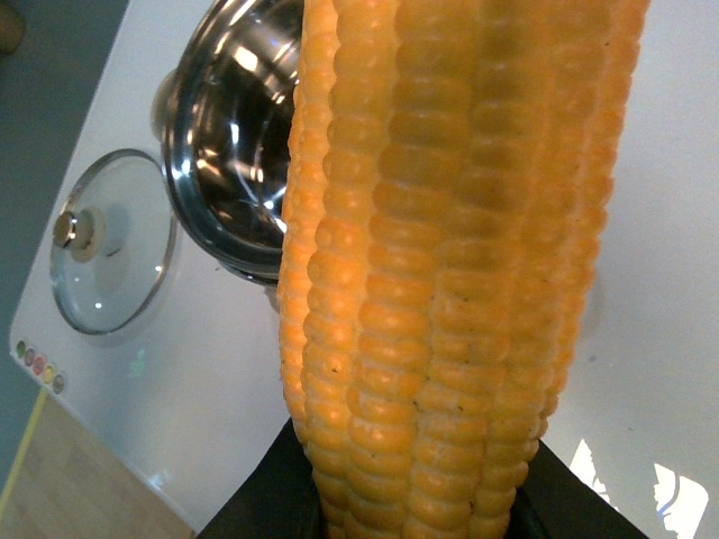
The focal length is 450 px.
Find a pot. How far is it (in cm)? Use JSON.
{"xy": [225, 136], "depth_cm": 37.1}
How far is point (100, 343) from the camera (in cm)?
54.5
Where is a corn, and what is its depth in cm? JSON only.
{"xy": [451, 281], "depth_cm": 5.8}
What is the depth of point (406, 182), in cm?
5.8
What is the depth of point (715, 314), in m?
0.275
